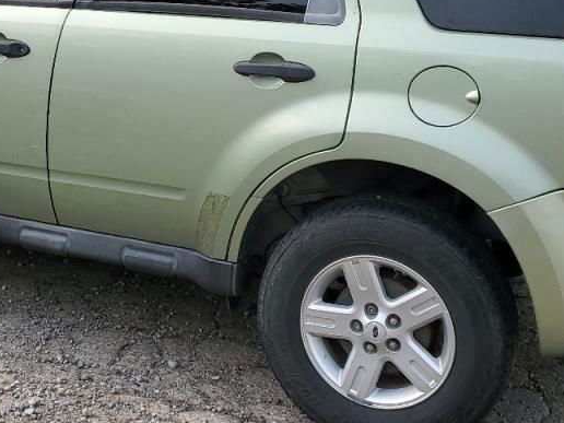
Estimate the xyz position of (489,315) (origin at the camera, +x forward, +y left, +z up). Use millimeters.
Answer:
(3427, -595, -296)

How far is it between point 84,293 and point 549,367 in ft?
6.03

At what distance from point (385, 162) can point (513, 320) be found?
593 mm

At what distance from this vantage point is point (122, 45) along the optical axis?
3.84 m

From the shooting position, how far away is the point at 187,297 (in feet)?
15.7

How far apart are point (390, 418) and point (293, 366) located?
1.10 feet

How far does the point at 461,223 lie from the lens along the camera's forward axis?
354 cm

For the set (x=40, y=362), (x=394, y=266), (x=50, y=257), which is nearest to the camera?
(x=394, y=266)

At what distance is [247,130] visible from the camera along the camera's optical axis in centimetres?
365

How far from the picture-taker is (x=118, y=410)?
12.6 feet

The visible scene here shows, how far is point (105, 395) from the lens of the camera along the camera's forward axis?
3.95 meters

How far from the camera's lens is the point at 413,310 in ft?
11.5

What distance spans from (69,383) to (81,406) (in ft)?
0.58

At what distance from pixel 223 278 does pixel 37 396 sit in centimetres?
75

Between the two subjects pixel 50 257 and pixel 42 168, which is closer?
pixel 42 168

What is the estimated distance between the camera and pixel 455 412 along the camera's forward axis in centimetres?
353

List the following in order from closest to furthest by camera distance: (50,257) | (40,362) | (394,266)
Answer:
(394,266)
(40,362)
(50,257)

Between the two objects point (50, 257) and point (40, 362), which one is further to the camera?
point (50, 257)

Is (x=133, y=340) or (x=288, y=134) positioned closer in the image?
(x=288, y=134)

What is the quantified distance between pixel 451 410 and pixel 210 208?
3.21 feet

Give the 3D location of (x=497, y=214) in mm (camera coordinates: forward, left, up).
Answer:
(3387, -619, -6)

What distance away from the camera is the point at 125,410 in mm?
3856

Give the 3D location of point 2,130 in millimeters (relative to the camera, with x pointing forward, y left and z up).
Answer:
(4071, 1004, 288)
